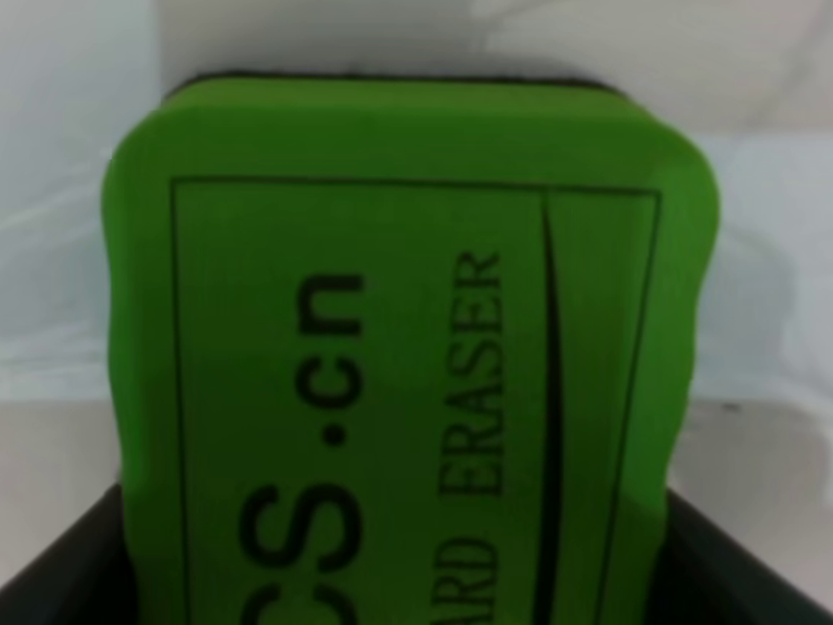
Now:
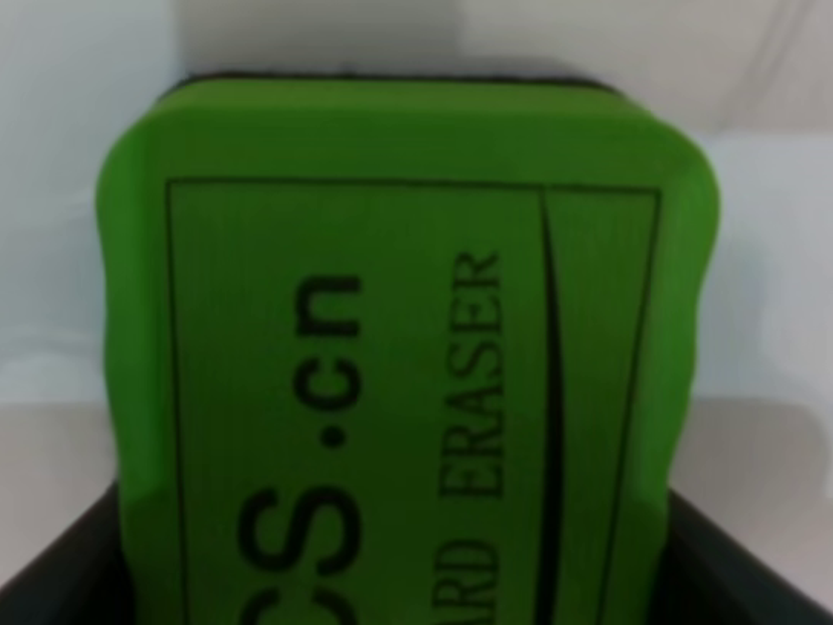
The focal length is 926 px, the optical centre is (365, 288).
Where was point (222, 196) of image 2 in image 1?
moved
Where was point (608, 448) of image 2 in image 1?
moved
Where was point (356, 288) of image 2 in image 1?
moved
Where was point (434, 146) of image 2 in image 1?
moved
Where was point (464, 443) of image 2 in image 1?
moved
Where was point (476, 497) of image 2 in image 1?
moved
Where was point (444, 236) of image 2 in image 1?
moved
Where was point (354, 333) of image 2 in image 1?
moved
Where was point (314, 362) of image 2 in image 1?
moved
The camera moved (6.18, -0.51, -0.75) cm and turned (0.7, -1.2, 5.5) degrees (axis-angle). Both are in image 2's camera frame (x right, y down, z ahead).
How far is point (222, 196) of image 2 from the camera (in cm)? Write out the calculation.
Same point in image 1: it moved, so can't triangulate
Estimated depth: about 8.2 cm
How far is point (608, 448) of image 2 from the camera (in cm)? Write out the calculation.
Same point in image 1: it moved, so can't triangulate
Estimated depth: about 8.8 cm
